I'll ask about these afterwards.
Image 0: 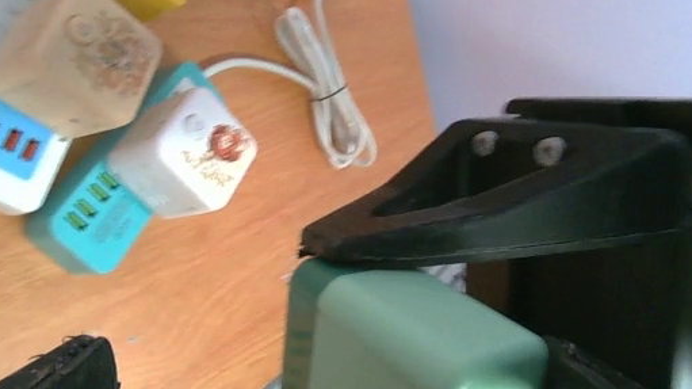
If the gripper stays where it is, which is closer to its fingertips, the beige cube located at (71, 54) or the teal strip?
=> The beige cube
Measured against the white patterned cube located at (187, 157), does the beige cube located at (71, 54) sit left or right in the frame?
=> Left
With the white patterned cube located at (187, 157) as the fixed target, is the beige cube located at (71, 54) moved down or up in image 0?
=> Down
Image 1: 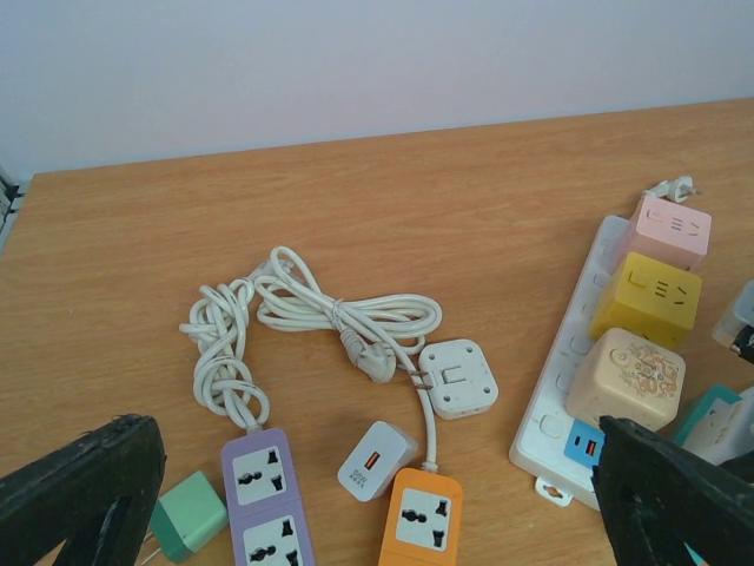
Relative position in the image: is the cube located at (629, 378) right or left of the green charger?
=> Right
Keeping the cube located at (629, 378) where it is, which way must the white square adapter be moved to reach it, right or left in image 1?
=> Right
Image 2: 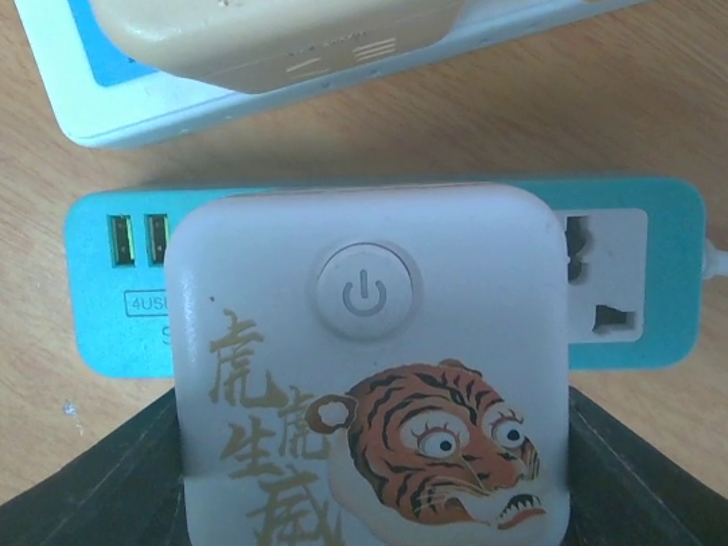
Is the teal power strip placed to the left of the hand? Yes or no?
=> Yes
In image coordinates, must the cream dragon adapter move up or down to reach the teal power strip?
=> Down
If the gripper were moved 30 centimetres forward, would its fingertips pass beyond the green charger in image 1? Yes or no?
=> Yes
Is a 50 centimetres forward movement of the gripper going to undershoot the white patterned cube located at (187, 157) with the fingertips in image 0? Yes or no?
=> No
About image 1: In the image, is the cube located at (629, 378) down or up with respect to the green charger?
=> Up
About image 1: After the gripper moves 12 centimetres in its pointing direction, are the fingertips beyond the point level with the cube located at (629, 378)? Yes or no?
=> No
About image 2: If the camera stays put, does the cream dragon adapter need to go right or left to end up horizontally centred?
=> Right
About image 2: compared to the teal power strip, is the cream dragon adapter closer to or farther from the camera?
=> Closer
